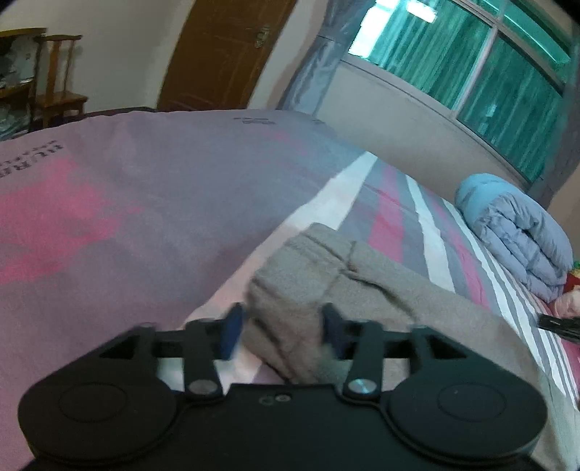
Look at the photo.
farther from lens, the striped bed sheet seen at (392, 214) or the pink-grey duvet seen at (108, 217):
the striped bed sheet
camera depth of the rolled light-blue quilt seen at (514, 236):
65.0 centimeters
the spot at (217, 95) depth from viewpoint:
153.4 centimeters
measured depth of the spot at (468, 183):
95.2 centimeters
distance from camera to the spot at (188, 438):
4.2 centimeters
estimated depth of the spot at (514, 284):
55.0 centimeters
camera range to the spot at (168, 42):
140.8 centimeters
